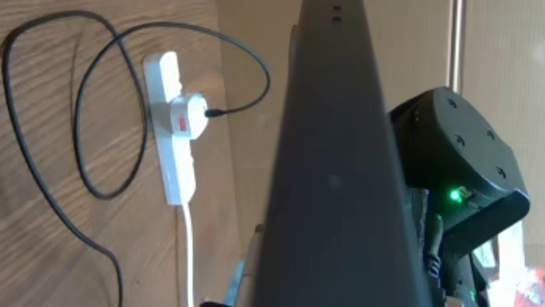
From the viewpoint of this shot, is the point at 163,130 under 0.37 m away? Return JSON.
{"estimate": false}
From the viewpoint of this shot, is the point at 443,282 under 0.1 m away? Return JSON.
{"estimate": false}
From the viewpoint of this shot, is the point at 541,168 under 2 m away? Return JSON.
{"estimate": true}
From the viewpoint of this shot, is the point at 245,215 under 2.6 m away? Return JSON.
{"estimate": true}
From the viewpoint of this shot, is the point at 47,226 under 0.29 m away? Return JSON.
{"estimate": false}
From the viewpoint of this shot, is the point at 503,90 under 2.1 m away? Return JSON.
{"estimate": true}
